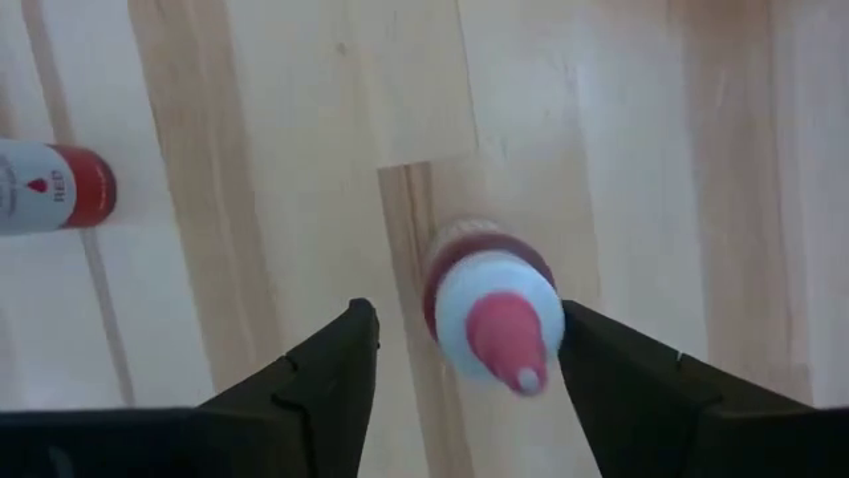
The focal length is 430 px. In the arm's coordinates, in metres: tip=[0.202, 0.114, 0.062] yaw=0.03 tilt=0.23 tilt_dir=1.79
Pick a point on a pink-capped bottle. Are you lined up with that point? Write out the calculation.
Pink-capped bottle: pixel (490, 312)
Spot straight below the gripper: (468, 317)
Error right in the image: about 0.002 m
Error up in the image: about 0.008 m
Image right, in the arm's axes = (cos(yaw), sin(yaw)) = (cos(0.03), sin(0.03)) = (1.000, 0.030)
Image up, in the arm's axes = (-sin(yaw), cos(yaw)) = (-0.030, 1.000)
Move = error right * image right + error up * image up = 0.002 * (1.000, 0.030) + 0.008 * (-0.030, 1.000) = (0.002, 0.008) m
Target = tip + move = (0.202, 0.114) + (0.002, 0.008) = (0.204, 0.122) m
Distance to move = sqrt(0.002^2 + 0.008^2) = 0.008 m
Lined up (within 0.02 m)? 0.008 < 0.02, so yes
